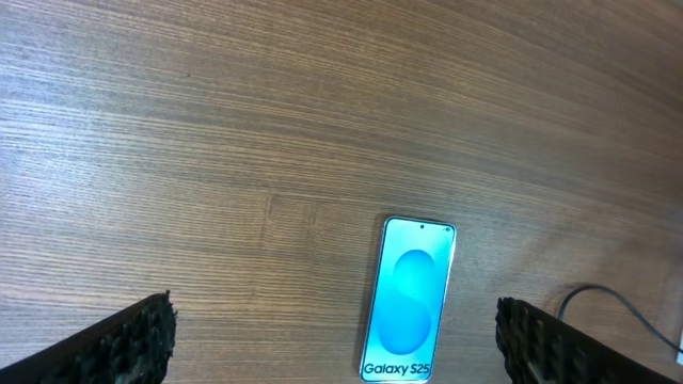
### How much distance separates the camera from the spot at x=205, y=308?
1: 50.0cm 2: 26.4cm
2

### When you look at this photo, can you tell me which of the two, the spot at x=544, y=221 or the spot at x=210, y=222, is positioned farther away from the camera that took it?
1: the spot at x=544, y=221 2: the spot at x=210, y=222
1

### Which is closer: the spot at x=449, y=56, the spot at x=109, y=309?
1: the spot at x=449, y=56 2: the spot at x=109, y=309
2

